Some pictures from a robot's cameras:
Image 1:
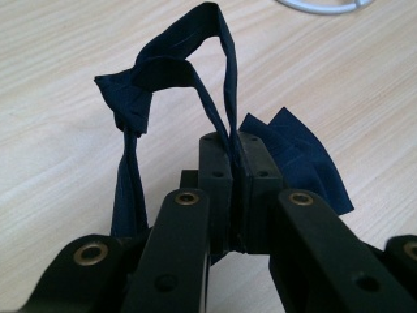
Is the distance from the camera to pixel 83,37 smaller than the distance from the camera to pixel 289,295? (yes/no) no
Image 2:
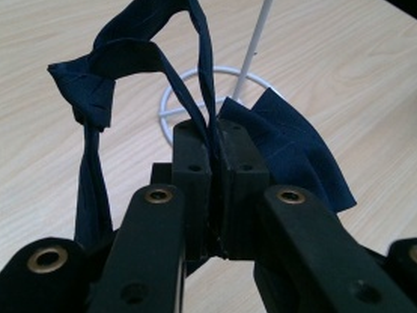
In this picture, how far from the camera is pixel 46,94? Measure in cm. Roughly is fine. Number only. 31
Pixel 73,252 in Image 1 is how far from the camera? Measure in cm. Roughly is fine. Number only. 6
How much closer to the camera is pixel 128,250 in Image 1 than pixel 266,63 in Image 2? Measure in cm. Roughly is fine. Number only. 32
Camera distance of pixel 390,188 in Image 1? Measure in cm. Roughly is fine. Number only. 19
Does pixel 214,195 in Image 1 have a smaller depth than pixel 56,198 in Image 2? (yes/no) yes
